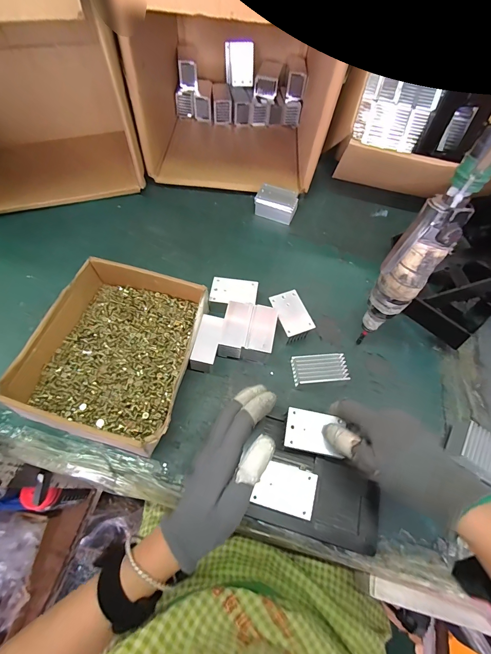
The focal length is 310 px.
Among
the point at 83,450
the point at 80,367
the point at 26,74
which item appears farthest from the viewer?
the point at 26,74

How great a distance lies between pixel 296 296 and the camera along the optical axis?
436 mm

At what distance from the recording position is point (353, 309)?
47.0cm

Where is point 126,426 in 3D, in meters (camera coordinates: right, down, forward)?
(-0.135, 0.113, 0.348)

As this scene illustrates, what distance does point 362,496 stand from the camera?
0.34 metres

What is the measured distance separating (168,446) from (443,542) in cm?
32.2

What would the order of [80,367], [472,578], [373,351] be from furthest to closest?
[373,351]
[80,367]
[472,578]

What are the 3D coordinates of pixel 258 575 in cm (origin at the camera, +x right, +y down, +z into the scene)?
(1.8, 35.9, 44.4)

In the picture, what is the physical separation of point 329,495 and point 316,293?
10.92 inches

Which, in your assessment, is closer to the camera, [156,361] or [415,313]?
[156,361]

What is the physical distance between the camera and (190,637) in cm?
26.8

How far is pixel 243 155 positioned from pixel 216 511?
0.60 m

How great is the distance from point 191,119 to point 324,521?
74.3 cm

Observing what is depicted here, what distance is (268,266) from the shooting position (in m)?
0.49

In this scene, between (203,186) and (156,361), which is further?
(203,186)

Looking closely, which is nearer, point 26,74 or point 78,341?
point 78,341

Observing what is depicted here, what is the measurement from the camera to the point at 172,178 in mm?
558

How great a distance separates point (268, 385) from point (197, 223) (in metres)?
0.31

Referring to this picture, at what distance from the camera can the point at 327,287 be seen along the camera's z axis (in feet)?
1.60

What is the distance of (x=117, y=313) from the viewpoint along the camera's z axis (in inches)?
17.01

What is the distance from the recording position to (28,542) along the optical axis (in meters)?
0.62

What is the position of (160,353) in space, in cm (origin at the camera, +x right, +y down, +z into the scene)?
(-11.2, 3.5, 40.5)

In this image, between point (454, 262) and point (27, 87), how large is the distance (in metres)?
0.75
